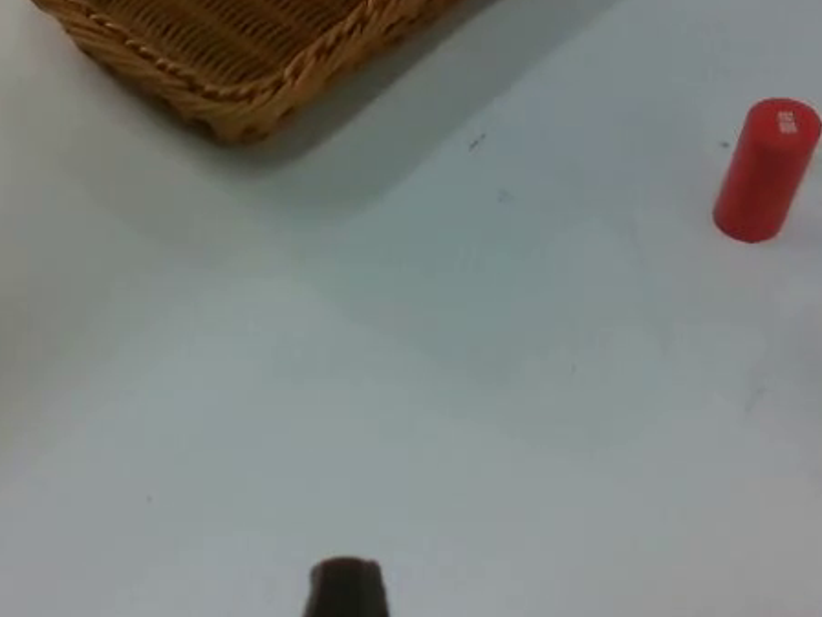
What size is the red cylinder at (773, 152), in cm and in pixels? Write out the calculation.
Physical size ≈ 6.5 cm
Edge pixels: (739, 240), (793, 102)
Size in pixels = √((793 - 739)² + (240 - 102)²) = 148 px
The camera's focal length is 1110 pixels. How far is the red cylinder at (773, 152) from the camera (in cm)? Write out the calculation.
Distance = focal length · physical size / size in pixels = 1110 · 6.5 / 148 = 48.8 cm
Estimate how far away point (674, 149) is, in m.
0.531
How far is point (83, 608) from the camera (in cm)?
41.1
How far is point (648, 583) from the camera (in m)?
0.403
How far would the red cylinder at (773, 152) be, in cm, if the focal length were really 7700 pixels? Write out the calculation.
Distance = focal length · physical size / size in pixels = 7700 · 6.5 / 148 = 338.2 cm
